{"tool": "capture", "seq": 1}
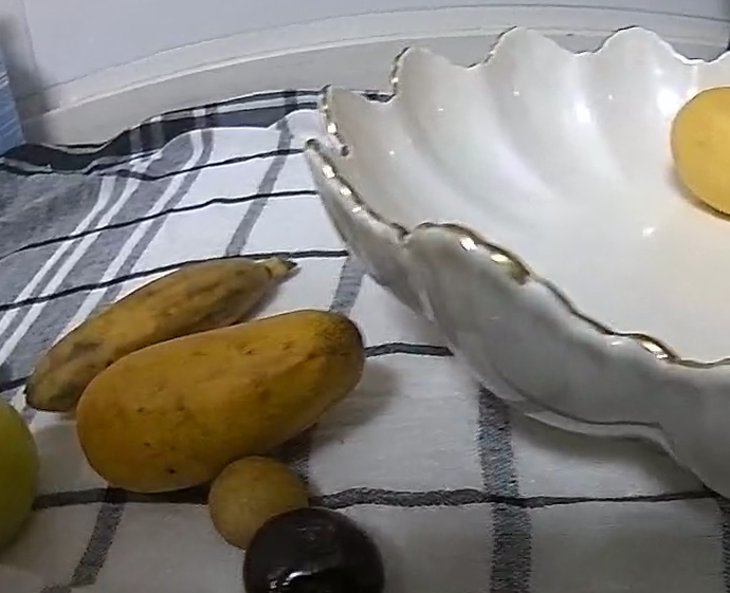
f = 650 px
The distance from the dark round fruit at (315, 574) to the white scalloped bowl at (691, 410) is 0.076 metres.
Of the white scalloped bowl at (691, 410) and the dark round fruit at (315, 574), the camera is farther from the dark round fruit.
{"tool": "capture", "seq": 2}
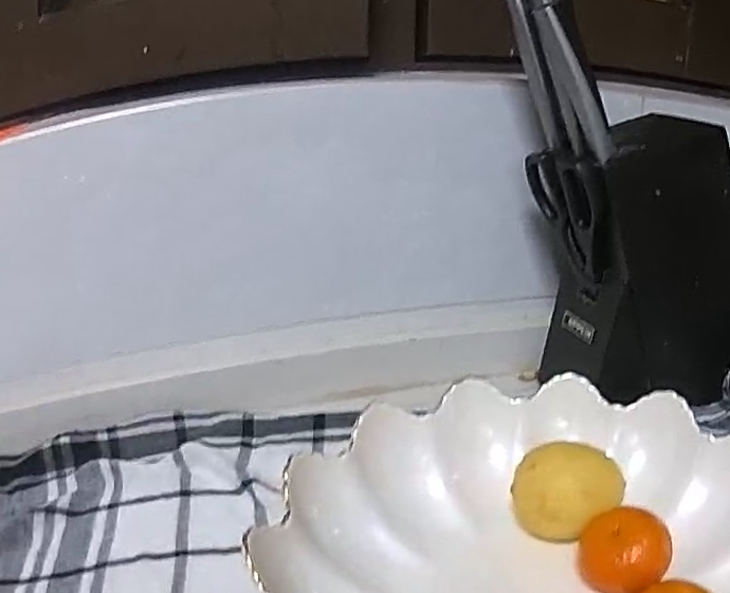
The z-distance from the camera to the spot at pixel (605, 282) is 0.444 metres.
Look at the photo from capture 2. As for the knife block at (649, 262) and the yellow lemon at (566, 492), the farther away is the knife block.
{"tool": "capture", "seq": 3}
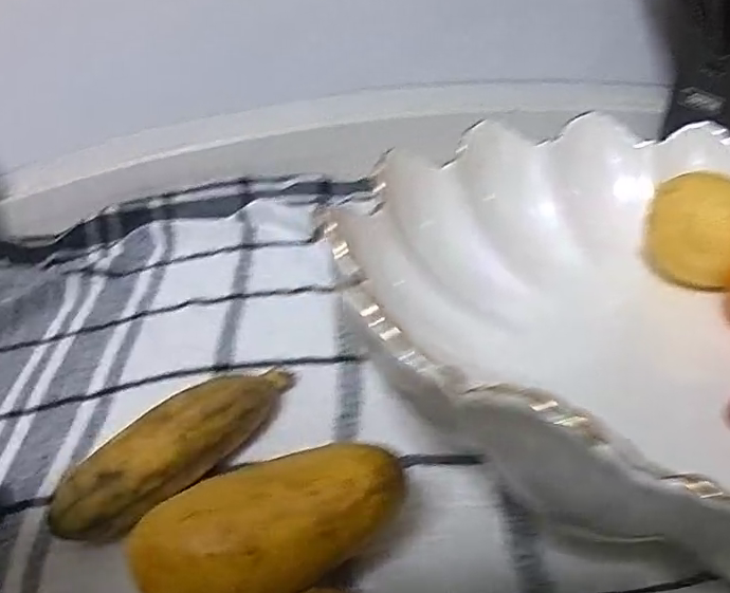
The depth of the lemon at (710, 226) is 0.254 metres.
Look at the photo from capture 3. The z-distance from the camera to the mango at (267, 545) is 0.142 metres.
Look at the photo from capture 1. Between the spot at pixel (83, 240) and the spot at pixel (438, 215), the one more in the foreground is the spot at pixel (438, 215).
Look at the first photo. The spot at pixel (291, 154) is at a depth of 0.375 metres.
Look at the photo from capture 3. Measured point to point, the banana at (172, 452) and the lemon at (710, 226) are 0.230 metres apart.
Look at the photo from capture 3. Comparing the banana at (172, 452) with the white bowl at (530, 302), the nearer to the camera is the banana.
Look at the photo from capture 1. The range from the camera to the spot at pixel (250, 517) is 0.137 metres.
